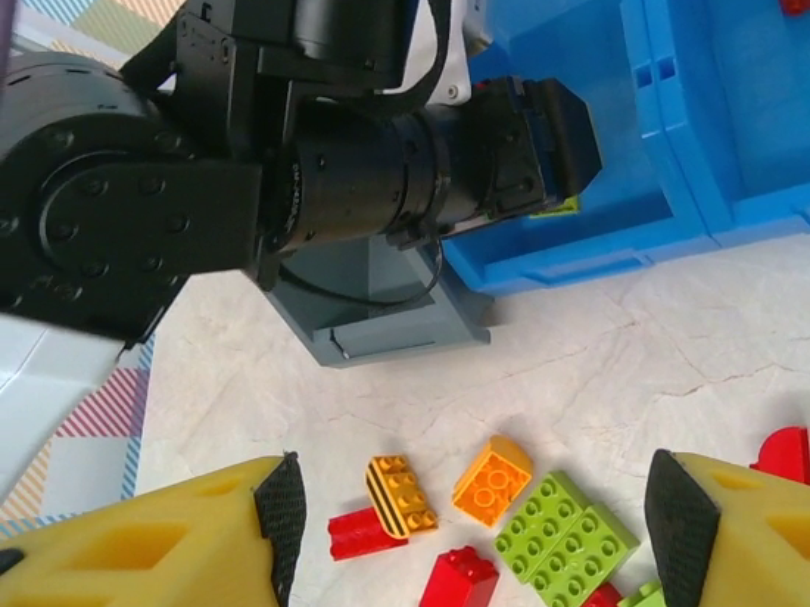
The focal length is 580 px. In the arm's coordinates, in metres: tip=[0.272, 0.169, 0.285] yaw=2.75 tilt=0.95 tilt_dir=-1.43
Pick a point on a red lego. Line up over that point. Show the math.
Red lego: pixel (787, 448)
Going straight down, the gripper lands at: (771, 463)
Gap right in the picture: about 0.012 m
Gap up in the picture: about 0.007 m
Picture right, in the arm's axes = (cos(yaw), sin(yaw)) = (cos(2.75), sin(2.75)) = (-0.924, 0.382)
Picture up, in the arm's axes = (-sin(yaw), cos(yaw)) = (-0.382, -0.924)
Move = gap right * picture right + gap up * picture up = 0.012 * (-0.924, 0.382) + 0.007 * (-0.382, -0.924) = (-0.014, -0.002) m
Target = tip + move = (0.272, 0.169) + (-0.014, -0.002) = (0.258, 0.167) m
Distance to move = sqrt((-0.014)^2 + (-0.002)^2) = 0.014 m
Lined up to begin with (within 0.02 m)? 0.014 < 0.02, so yes
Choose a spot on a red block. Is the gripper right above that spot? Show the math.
Red block: pixel (463, 581)
Going straight down, the gripper lands at: (771, 463)
Gap right in the picture: about -0.183 m
Gap up in the picture: about -0.069 m
Picture right, in the arm's axes = (cos(yaw), sin(yaw)) = (cos(2.75), sin(2.75)) = (-0.924, 0.382)
Picture up, in the arm's axes = (-sin(yaw), cos(yaw)) = (-0.382, -0.924)
Move = gap right * picture right + gap up * picture up = -0.183 * (-0.924, 0.382) + (-0.069) * (-0.382, -0.924) = (0.195, -0.006) m
Target = tip + move = (0.272, 0.169) + (0.195, -0.006) = (0.467, 0.163) m
Distance to move = sqrt(0.195^2 + (-0.006)^2) = 0.195 m
Lined up (within 0.02 m)? 0.195 >= 0.02, so no
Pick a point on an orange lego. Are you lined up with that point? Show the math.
Orange lego: pixel (498, 476)
Going straight down, the gripper lands at: (771, 463)
Gap right in the picture: about -0.161 m
Gap up in the picture: about -0.007 m
Picture right, in the arm's axes = (cos(yaw), sin(yaw)) = (cos(2.75), sin(2.75)) = (-0.924, 0.382)
Picture up, in the arm's axes = (-sin(yaw), cos(yaw)) = (-0.382, -0.924)
Move = gap right * picture right + gap up * picture up = -0.161 * (-0.924, 0.382) + (-0.007) * (-0.382, -0.924) = (0.151, -0.055) m
Target = tip + move = (0.272, 0.169) + (0.151, -0.055) = (0.423, 0.114) m
Distance to move = sqrt(0.151^2 + (-0.055)^2) = 0.161 m
Lined up (within 0.02 m)? 0.161 >= 0.02, so no
